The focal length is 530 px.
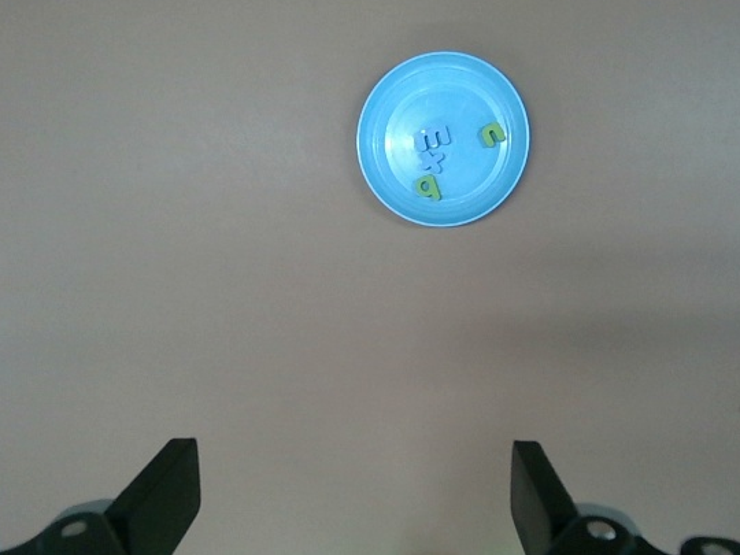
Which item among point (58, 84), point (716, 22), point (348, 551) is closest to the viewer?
point (716, 22)

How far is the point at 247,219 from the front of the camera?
683 mm

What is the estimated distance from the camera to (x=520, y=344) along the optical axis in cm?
66.6

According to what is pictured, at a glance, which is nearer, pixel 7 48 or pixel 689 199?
pixel 689 199

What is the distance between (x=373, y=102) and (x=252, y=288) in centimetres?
28.0

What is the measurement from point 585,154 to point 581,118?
0.04 meters

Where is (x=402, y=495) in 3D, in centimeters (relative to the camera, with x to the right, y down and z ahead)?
(4.4, 29.5, 72.0)

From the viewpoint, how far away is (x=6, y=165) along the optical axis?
2.331ft

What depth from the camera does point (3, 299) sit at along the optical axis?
74.3 centimetres

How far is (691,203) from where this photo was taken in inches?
24.14

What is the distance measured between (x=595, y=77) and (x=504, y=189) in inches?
6.58

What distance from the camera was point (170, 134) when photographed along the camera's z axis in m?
0.68

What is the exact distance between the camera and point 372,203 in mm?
660

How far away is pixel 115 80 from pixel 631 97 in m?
0.63

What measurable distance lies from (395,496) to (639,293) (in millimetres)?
414

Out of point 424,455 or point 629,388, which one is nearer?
point 629,388

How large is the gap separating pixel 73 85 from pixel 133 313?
0.30 m

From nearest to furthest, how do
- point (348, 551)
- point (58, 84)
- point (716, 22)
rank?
point (716, 22) → point (58, 84) → point (348, 551)

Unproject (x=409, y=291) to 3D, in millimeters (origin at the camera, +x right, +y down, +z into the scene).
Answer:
(50, 17, 672)

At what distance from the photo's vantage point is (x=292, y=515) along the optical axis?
745 mm

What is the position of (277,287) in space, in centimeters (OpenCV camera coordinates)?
(-11.9, 1.2, 69.3)

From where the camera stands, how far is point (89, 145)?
692 millimetres

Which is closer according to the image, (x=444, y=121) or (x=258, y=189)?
(x=444, y=121)
